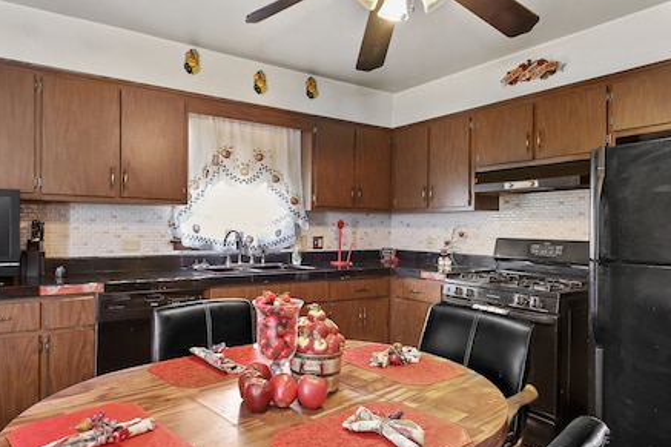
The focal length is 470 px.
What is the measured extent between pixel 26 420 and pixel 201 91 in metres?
2.70

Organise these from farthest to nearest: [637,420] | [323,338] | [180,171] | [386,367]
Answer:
[180,171] > [637,420] > [386,367] > [323,338]

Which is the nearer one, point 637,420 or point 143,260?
point 637,420

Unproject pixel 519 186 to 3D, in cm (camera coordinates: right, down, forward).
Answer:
(125, -25, 336)

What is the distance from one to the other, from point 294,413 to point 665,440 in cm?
186

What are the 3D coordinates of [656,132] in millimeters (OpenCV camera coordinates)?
(1823, -518, 2892)

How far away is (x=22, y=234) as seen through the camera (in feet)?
9.18

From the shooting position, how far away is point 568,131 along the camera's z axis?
3.23 m

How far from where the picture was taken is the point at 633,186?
227 cm

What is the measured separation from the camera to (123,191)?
2.99 m

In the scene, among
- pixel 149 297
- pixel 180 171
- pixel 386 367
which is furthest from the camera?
pixel 180 171

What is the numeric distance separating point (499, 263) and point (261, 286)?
189 cm

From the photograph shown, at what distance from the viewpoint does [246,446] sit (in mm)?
1012

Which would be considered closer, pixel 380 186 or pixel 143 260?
pixel 143 260

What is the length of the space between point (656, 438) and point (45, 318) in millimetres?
3007

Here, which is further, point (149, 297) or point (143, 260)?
point (143, 260)

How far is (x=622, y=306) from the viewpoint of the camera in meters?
2.33

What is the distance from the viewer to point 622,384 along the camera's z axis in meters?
2.32

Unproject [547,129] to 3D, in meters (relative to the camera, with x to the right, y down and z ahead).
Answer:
(1.42, -0.63, 3.35)

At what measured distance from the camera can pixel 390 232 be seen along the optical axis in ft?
15.6

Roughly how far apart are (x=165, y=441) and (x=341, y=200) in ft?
10.6

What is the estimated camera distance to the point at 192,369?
150 centimetres

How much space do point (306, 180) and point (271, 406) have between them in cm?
292
